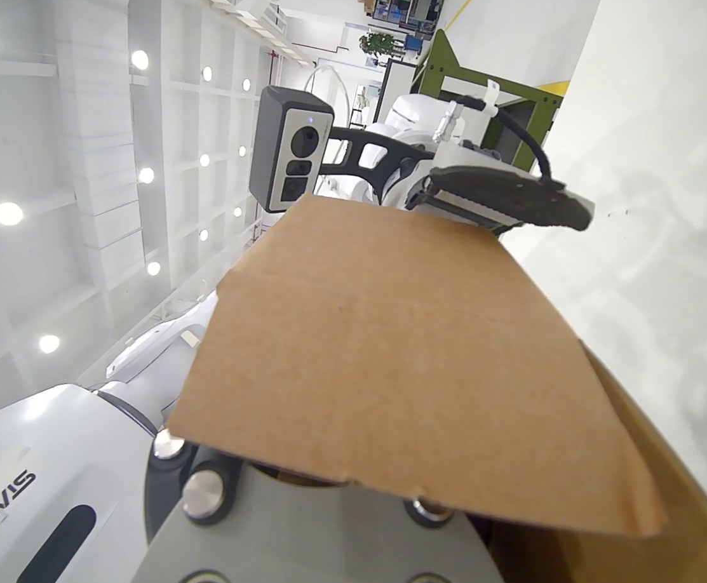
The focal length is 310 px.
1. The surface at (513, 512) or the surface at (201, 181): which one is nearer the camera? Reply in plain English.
Going with the surface at (513, 512).
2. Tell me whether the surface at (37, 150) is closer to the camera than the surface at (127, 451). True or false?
false
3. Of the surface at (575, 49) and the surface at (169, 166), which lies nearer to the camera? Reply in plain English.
I'd say the surface at (575, 49).
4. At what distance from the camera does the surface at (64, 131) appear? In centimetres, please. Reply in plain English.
That's 291 cm.
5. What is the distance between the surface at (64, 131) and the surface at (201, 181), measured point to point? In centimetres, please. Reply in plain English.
Best guess: 199 cm.
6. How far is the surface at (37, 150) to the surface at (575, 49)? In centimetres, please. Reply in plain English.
462 cm or so.
